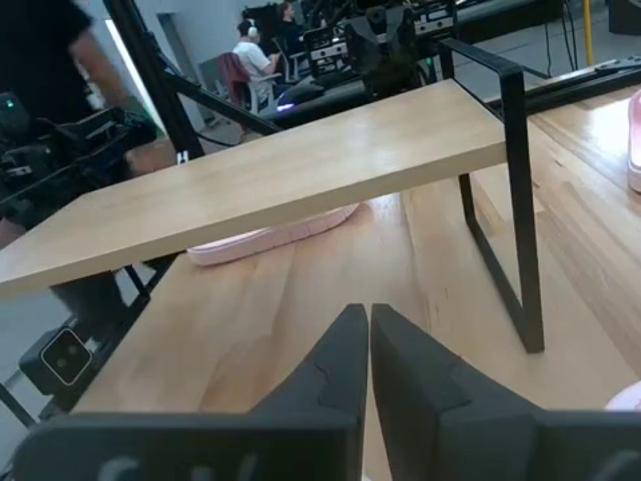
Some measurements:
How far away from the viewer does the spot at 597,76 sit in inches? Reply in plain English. Its depth is about 27.0 inches.
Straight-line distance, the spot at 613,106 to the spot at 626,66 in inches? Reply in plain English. approx 5.3 inches
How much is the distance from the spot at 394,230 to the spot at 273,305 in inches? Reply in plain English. I get 6.4 inches.
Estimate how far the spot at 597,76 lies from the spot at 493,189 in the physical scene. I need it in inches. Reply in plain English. approx 14.6 inches
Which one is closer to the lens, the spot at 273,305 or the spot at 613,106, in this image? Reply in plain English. The spot at 273,305 is closer.
